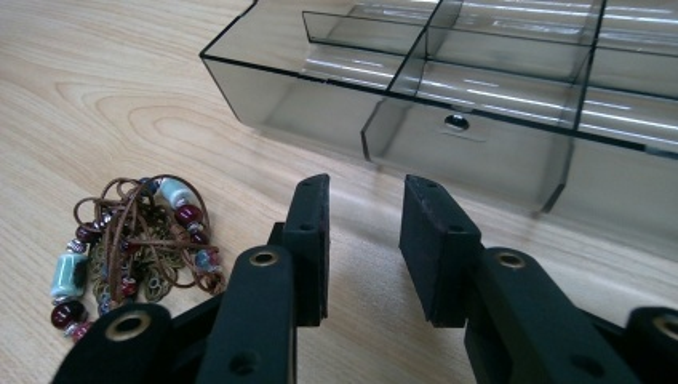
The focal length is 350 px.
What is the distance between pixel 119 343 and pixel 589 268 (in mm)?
121

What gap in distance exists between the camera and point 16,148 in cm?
18.9

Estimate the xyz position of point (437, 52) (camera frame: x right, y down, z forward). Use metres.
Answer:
(0.048, -0.068, 0.168)

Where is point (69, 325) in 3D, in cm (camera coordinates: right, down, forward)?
(-9.3, 4.6, 11.9)

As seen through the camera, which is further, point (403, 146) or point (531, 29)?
point (531, 29)

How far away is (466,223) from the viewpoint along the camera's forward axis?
0.073 meters

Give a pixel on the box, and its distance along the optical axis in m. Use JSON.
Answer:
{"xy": [320, 103], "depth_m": 0.111}

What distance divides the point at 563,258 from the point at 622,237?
0.065 ft

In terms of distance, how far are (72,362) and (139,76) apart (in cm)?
20.0

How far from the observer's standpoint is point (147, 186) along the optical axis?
13.7cm

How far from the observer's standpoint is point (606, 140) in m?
0.075

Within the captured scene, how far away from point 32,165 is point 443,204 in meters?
0.207

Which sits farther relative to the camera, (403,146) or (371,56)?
(371,56)

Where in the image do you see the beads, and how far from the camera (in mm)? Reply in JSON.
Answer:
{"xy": [131, 247], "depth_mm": 125}

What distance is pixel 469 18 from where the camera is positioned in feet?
0.583

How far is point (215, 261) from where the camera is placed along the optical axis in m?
0.125

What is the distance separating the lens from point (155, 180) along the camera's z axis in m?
0.141

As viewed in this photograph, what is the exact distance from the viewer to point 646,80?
0.452 ft

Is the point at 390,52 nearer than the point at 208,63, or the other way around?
the point at 208,63
